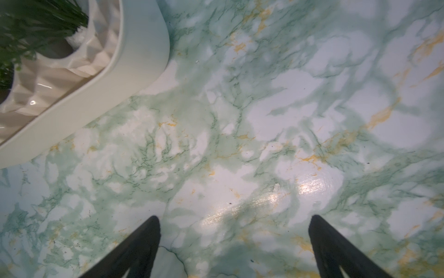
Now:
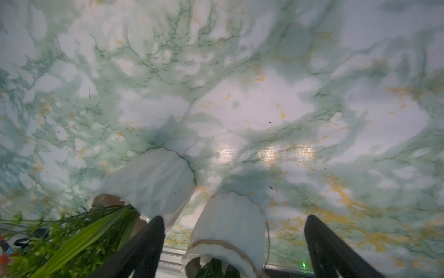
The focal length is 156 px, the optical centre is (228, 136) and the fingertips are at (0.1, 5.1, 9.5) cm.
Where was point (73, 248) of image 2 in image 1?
out of view
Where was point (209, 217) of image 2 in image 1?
out of view
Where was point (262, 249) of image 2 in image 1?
out of view
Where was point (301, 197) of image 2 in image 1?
[281, 264]
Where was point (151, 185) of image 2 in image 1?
out of view
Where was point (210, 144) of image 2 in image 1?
[190, 233]
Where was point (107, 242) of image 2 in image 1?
out of view
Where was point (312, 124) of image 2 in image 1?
[262, 197]
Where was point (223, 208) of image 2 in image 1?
out of view
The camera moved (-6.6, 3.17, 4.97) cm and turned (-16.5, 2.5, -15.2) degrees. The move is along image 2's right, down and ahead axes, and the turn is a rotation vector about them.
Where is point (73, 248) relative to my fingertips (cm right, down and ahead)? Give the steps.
Match in image 1: out of view, so can't triangulate
Depth ≈ 11.9 cm
Right of the camera ≈ -11.9 cm
Down from the camera ≈ 7.9 cm
Offset = (right, down, depth) - fingertips = (-11.9, 7.9, 11.9) - (0.1, 5.1, 9.5) = (-12.0, 2.8, 2.4) cm
Would the fingertips close on that exact spot? no
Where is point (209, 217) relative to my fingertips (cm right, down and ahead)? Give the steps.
Match in image 1: out of view, so can't triangulate
Depth ≈ 18.4 cm
Right of the camera ≈ -2.3 cm
Down from the camera ≈ 8.9 cm
Offset = (right, down, depth) - fingertips = (-2.3, 8.9, 18.4) - (0.1, 5.1, 9.5) = (-2.4, 3.8, 8.9) cm
Would the fingertips close on that exact spot? no
